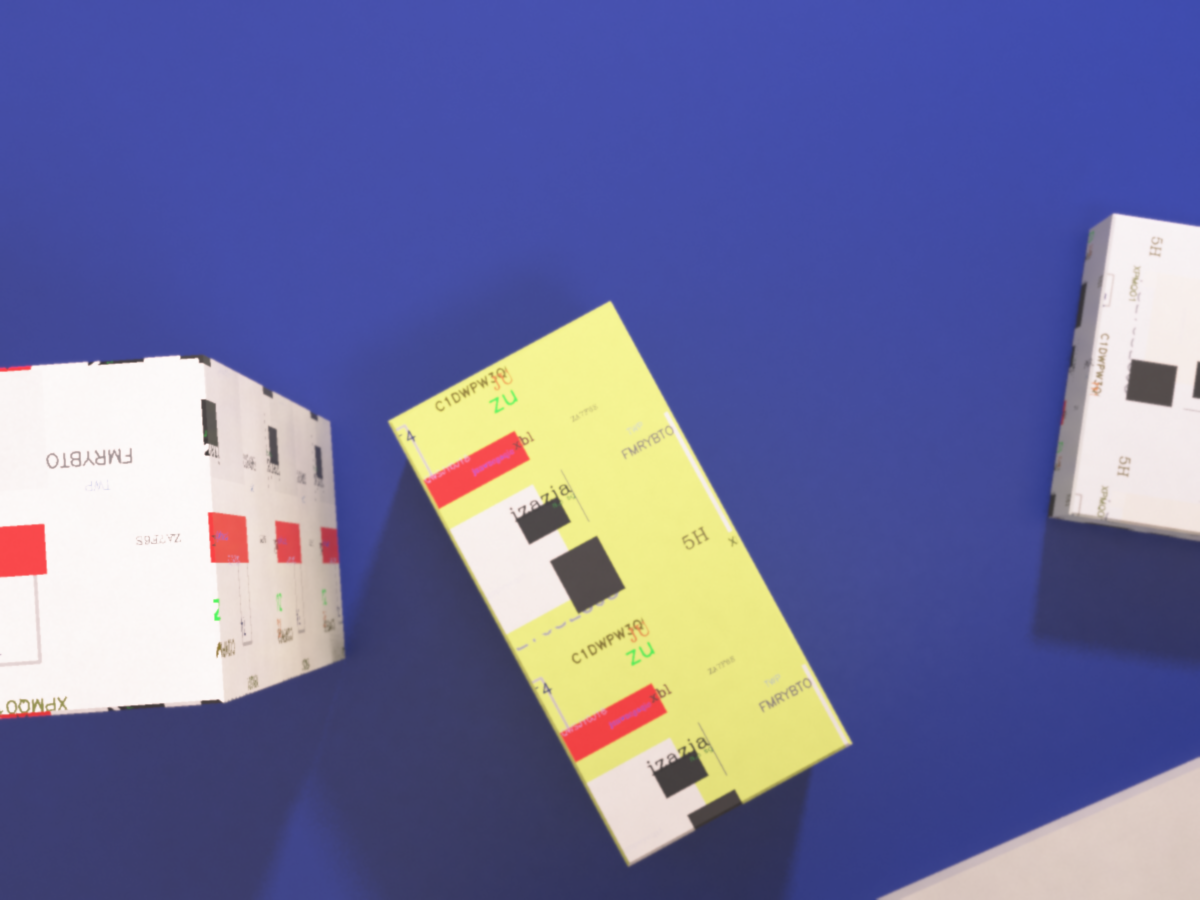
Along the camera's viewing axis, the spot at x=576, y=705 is 54.7 centimeters out.
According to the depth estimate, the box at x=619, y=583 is 54.9 centimeters from the camera.
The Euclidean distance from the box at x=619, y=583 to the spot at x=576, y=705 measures 3.2 centimeters.
